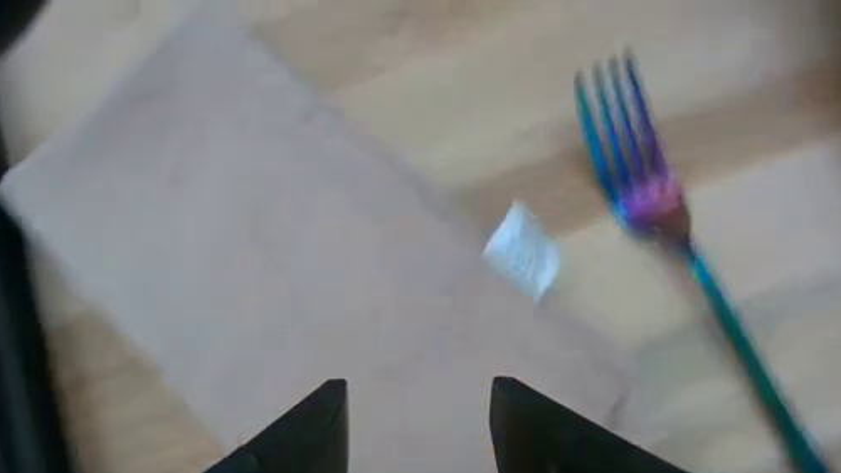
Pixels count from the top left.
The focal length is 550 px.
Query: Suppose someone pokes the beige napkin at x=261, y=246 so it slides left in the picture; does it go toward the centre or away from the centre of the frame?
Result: Away from the centre.
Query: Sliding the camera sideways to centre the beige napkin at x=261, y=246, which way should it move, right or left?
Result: Left.
